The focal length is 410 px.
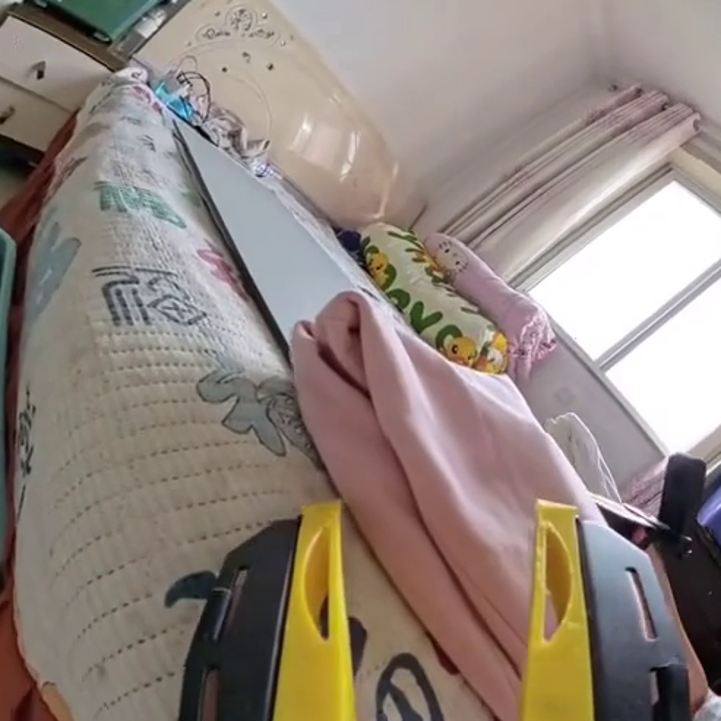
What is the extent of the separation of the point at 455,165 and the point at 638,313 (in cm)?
218.6

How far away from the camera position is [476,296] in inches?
105.64

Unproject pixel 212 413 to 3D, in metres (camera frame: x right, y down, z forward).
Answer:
(-0.099, 0.030, 0.268)

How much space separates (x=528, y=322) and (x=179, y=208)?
7.410ft

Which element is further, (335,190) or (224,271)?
(335,190)

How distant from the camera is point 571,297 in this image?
330.6cm

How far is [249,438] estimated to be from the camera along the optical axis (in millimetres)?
268

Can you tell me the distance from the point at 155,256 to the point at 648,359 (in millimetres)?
3365

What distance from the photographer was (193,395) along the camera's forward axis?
27.0 cm

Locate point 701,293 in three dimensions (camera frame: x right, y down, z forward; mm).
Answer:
(2686, -773, 2662)

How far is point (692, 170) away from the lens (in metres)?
2.944

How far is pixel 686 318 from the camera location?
2.671 m

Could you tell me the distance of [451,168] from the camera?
151.36 inches

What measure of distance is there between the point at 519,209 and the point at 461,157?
88.3 cm

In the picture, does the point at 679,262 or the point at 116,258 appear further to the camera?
the point at 679,262

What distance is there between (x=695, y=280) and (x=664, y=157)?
134.5cm

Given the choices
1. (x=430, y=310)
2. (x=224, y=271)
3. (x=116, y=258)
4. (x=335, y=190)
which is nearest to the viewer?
(x=116, y=258)

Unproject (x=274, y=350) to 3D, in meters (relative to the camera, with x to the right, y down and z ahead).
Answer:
(-0.084, -0.012, 0.409)

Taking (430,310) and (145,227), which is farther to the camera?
(430,310)

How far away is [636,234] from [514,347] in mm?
1934

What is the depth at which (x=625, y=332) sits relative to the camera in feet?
9.615

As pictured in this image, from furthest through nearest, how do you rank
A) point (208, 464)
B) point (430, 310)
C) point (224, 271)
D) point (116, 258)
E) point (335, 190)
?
point (335, 190), point (430, 310), point (224, 271), point (116, 258), point (208, 464)

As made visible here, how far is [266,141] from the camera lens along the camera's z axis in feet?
7.890
